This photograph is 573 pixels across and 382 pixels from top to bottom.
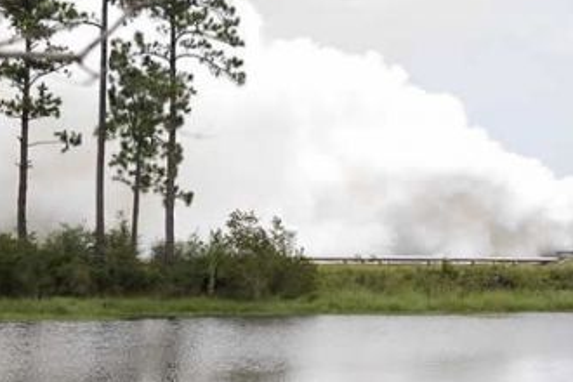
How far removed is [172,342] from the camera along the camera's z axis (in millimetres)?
28696

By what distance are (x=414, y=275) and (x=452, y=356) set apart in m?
21.7

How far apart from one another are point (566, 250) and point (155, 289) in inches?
1565

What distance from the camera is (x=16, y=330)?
31.7 meters

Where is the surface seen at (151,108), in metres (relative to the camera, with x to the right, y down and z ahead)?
(-4.91, -3.01, 43.08)

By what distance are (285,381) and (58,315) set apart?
56.7 ft

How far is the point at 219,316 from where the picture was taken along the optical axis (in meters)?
38.0

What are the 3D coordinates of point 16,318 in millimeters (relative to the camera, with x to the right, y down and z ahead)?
(-8234, 3934, 35781)

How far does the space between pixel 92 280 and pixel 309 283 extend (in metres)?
8.10

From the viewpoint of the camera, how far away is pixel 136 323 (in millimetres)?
34502

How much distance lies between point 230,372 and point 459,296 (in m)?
24.1

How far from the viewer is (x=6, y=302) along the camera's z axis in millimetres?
39987

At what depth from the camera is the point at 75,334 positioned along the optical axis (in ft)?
101

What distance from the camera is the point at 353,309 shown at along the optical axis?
1651 inches

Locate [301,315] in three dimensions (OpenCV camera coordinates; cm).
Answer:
(51, 431, 3970)

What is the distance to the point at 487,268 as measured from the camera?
50.1 m

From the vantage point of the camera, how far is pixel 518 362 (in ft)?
82.5

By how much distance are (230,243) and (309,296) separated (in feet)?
11.9
